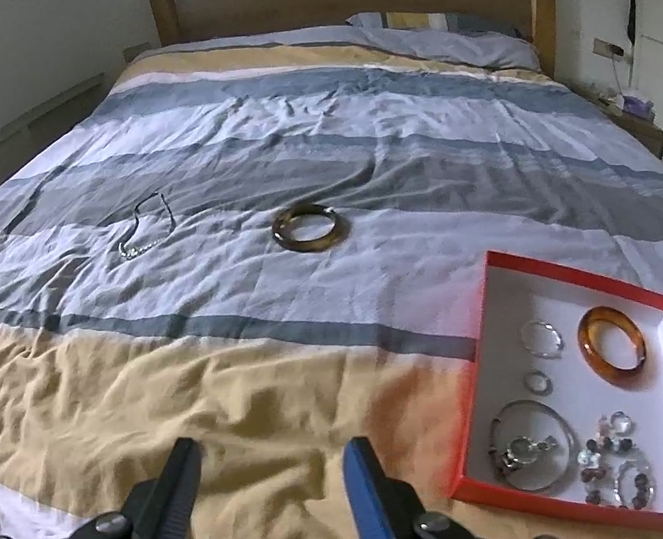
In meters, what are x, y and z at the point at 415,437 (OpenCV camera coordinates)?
(0.059, 0.109, 0.246)

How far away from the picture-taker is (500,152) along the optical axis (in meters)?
0.599

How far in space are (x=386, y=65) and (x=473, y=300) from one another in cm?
113.3

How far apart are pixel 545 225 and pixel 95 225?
0.588 meters

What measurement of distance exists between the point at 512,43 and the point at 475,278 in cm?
144.9

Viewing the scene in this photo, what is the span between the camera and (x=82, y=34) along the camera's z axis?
1581mm

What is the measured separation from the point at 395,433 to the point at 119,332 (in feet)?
0.863

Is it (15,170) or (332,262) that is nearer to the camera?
(332,262)

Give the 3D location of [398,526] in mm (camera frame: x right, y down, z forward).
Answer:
(16, 52, 70)

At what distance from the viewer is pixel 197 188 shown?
0.544 m

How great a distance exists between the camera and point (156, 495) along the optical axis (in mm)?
74

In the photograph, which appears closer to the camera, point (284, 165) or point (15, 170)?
point (284, 165)

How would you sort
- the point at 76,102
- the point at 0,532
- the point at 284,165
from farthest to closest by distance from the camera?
the point at 76,102, the point at 284,165, the point at 0,532

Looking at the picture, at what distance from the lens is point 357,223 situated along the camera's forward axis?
44.2 cm

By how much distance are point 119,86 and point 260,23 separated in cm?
71.5

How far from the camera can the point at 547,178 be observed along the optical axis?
525mm

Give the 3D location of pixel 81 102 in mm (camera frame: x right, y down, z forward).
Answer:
(-1274, -973, 1713)

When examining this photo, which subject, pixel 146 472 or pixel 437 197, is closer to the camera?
pixel 146 472

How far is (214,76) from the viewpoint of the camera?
124.2 centimetres

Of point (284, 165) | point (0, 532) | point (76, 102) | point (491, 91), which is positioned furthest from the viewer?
point (76, 102)

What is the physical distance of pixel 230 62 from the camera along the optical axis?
1.317 meters

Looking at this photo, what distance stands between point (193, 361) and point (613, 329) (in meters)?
0.377

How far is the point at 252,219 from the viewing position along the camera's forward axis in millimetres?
459
